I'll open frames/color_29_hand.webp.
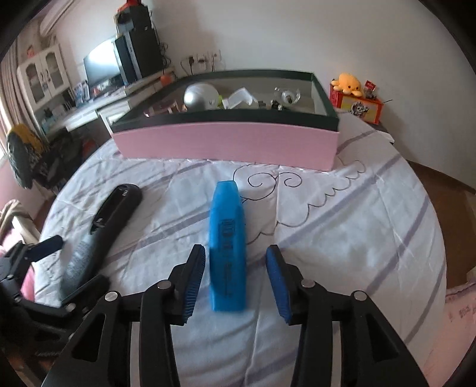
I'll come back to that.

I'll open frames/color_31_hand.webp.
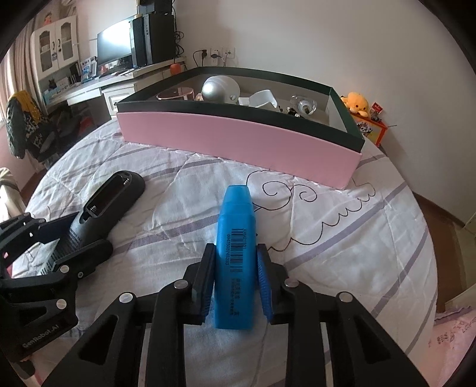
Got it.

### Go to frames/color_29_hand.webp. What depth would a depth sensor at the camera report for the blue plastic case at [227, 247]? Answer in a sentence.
I'd say 11.5 cm.

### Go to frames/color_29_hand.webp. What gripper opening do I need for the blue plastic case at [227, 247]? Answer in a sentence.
I'd estimate 2.5 cm.

